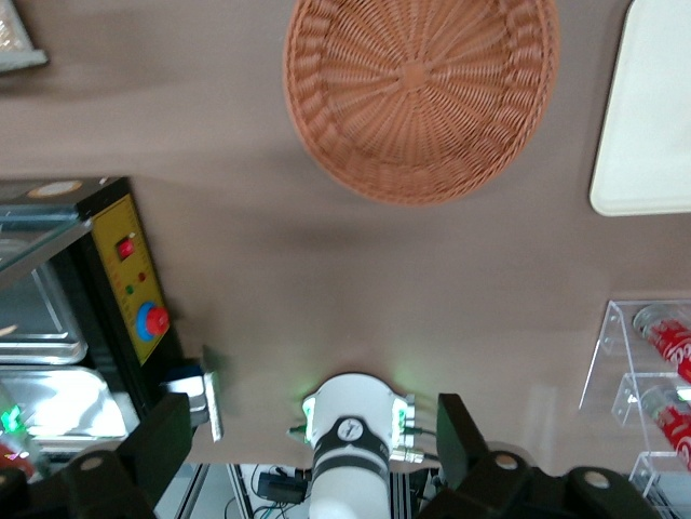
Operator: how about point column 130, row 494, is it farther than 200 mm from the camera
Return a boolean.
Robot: False
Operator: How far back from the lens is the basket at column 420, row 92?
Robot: About 499 mm
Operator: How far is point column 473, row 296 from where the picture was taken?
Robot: About 646 mm
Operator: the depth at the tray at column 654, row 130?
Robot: About 512 mm
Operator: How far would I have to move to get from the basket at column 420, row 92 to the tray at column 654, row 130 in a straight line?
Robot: About 294 mm
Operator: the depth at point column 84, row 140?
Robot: About 568 mm
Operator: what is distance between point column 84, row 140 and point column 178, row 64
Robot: About 177 mm
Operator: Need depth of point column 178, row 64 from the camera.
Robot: About 514 mm
